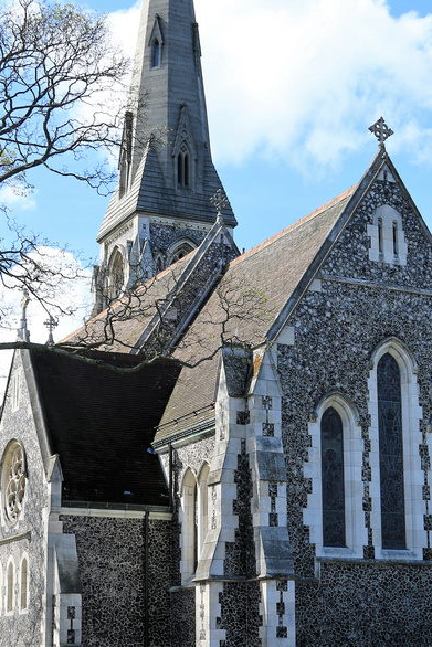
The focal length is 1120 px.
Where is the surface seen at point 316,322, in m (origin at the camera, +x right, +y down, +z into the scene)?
(2.02, -0.01, 22.43)

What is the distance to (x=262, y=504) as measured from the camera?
20.3 meters

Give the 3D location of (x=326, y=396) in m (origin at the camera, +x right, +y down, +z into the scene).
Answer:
(2.20, 1.46, 22.14)

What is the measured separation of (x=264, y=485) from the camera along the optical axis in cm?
2046

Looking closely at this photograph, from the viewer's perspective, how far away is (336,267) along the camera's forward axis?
2308 centimetres

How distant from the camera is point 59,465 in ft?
74.4

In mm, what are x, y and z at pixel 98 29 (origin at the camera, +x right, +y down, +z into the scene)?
(-2107, -5307, 20273)

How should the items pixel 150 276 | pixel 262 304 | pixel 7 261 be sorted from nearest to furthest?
pixel 7 261 → pixel 262 304 → pixel 150 276

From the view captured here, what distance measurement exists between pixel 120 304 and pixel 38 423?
10.5 meters

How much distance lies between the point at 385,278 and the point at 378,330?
120 centimetres

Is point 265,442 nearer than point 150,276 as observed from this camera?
Yes

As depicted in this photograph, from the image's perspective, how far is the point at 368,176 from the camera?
24056 mm

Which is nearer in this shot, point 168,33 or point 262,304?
point 262,304

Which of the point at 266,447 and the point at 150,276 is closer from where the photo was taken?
the point at 266,447

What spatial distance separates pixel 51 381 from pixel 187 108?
75.8 feet

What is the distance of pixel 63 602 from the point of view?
21331 mm

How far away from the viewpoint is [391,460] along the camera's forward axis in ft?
75.0

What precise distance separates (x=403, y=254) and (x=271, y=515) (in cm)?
696

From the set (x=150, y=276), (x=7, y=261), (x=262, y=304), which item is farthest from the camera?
(x=150, y=276)

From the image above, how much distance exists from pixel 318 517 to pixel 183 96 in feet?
93.1

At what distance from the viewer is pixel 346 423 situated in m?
22.5

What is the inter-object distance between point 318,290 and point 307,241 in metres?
2.51

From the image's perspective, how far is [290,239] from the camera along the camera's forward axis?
85.9 feet
